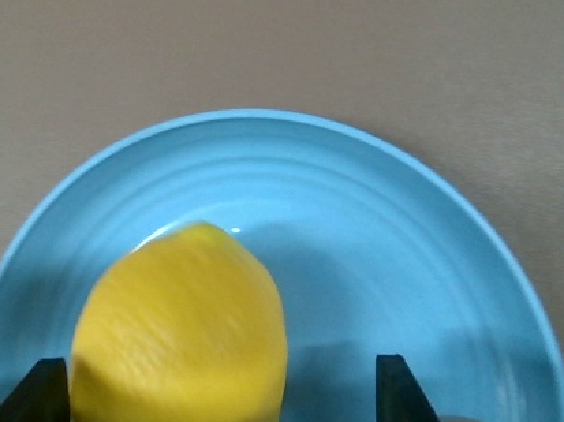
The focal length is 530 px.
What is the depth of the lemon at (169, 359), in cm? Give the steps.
Actual size ≈ 6.0 cm
Opposite edges: (70, 359), (287, 359)
Apparent size = 287 - 70 = 217 px
Depth = focal length · actual size / apparent size = 530 · 6.0 / 217 = 14.7 cm
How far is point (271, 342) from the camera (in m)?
0.15
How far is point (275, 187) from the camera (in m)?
0.18
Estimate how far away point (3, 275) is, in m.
0.18
